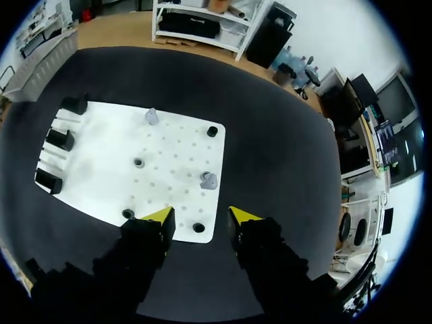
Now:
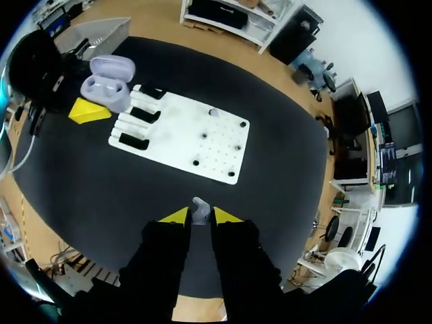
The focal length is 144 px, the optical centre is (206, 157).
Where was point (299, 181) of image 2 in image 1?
[313, 204]
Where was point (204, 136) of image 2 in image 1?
[139, 162]
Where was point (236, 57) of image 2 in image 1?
hidden
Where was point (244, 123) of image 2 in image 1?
[215, 129]
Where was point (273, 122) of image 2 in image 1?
[264, 122]
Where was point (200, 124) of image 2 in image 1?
[135, 142]
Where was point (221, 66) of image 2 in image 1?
[176, 57]
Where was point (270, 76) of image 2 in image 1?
hidden
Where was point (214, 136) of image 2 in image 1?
[159, 160]
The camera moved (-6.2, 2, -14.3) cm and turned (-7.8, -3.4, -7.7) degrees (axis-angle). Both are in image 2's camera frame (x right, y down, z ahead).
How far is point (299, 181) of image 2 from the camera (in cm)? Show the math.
In image 1: (313, 204)
Lens distortion: too large to triangulate
Depth by eye ≈ 36.1 cm
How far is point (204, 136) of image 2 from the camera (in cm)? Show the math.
In image 1: (139, 162)
Lens distortion: too large to triangulate
Depth by eye ≈ 30.0 cm
